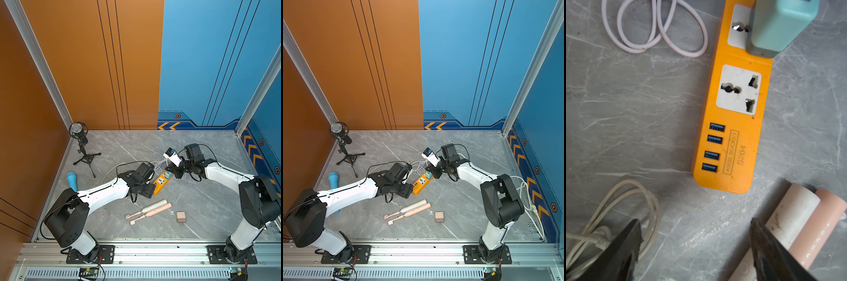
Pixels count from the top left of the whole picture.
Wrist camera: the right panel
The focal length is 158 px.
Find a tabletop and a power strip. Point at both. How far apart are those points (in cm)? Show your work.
Tabletop: pixel (573, 109), depth ≈ 14.9 cm
Power strip: pixel (734, 151), depth ≈ 12.7 cm
Difference across the image ≈ 15.1 cm
Depth difference = 14.9 − 12.7 = 2.2 cm
Straight-line distance = √(difference across the image² + depth difference²) = √(15.1² + 2.2²) = 15.3 cm
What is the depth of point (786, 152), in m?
0.162
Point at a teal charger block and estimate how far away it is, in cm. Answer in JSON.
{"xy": [780, 24], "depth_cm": 9.4}
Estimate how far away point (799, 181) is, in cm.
16.3
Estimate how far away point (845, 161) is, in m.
0.166
